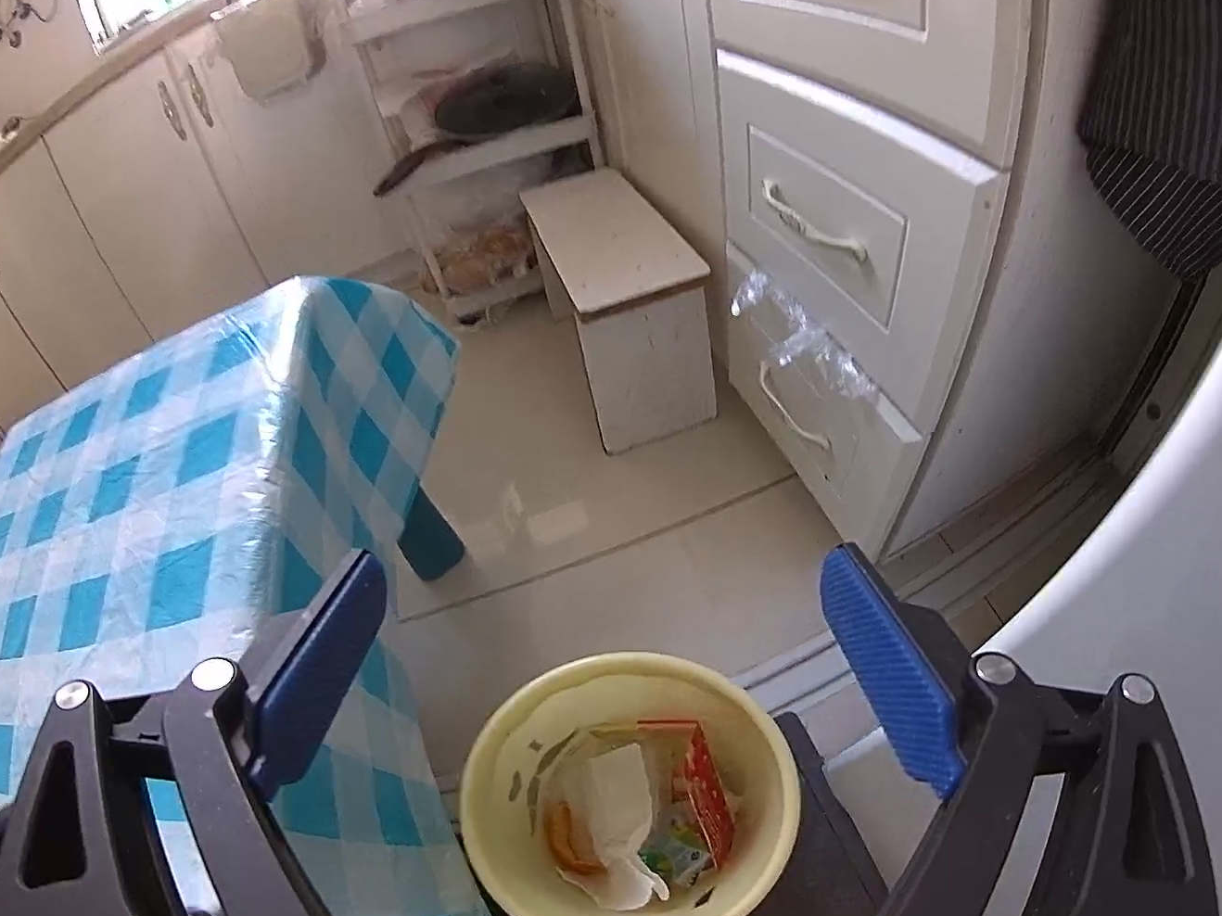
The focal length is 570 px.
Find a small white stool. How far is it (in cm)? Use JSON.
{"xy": [621, 271], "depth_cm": 67.7}
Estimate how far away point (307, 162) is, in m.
0.95
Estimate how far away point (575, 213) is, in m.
0.80
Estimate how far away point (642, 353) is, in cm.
71.3
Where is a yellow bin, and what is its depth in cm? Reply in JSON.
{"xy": [601, 689], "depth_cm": 38.0}
